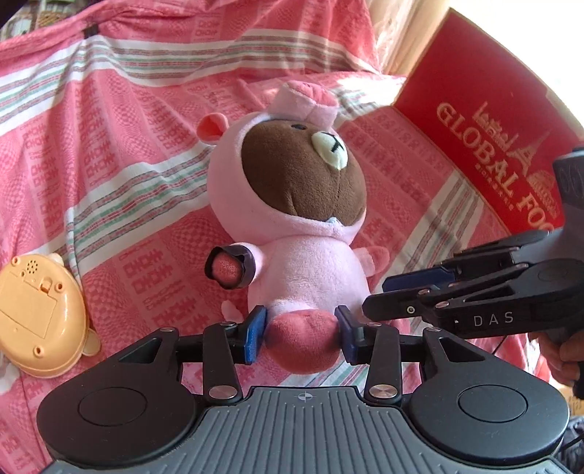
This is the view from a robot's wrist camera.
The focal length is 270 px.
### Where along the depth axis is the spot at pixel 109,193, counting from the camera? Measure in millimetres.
The depth is 215 mm.

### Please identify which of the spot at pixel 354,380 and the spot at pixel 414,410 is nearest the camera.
The spot at pixel 414,410 is the nearer one.

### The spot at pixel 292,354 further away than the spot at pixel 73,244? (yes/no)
No

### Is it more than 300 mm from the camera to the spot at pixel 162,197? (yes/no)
No

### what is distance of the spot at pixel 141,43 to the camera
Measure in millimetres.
Depth: 268 mm.

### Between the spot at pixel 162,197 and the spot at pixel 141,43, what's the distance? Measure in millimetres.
It's about 277 mm.

